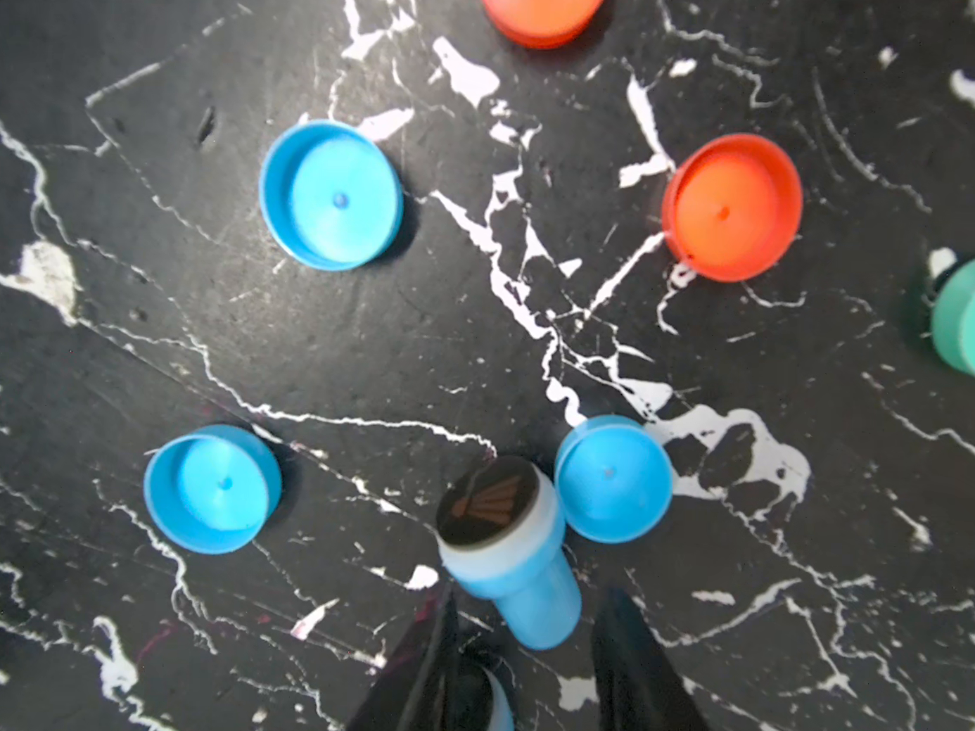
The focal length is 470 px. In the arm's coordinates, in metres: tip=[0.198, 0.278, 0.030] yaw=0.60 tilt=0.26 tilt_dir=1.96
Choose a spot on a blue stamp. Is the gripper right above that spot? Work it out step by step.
Blue stamp: pixel (518, 570)
Spot straight below the gripper: (533, 609)
Error right in the picture ~ -0.003 m
Error up in the picture ~ 0.013 m
Picture right, in the arm's axes = (cos(yaw), sin(yaw)) = (cos(0.60), sin(0.60)) = (0.825, 0.565)
Picture up, in the arm's axes = (-sin(yaw), cos(yaw)) = (-0.565, 0.825)
Move = error right * picture right + error up * picture up = -0.003 * (0.825, 0.565) + 0.013 * (-0.565, 0.825) = (-0.010, 0.009) m
Goal = tip + move = (0.198, 0.278) + (-0.010, 0.009) = (0.188, 0.287) m
Distance to move = sqrt((-0.010)**2 + 0.009**2) = 0.013 m
Lined up (within 0.02 m)? 0.013 < 0.02, so yes
